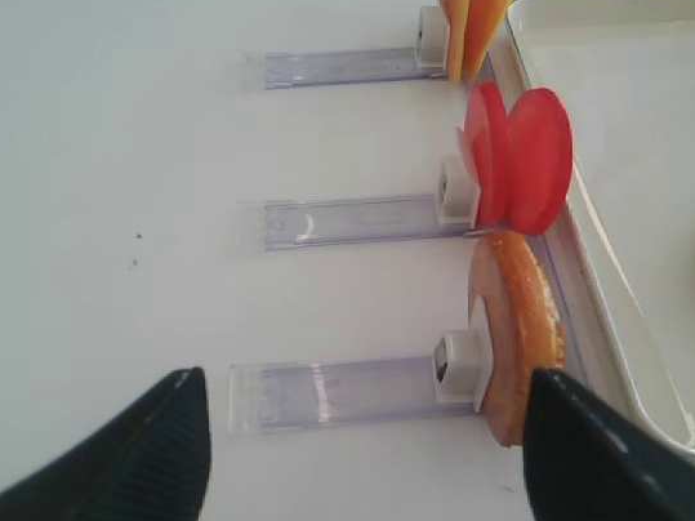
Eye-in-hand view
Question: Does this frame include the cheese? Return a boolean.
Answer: True

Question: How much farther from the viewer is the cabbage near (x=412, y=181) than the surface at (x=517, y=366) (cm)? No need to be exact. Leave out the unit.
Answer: No cabbage visible.

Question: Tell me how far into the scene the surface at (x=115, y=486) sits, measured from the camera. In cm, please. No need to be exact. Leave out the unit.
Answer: 8

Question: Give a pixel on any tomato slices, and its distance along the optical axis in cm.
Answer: (x=521, y=157), 35cm

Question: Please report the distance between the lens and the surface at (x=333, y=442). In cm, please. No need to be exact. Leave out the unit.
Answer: 32

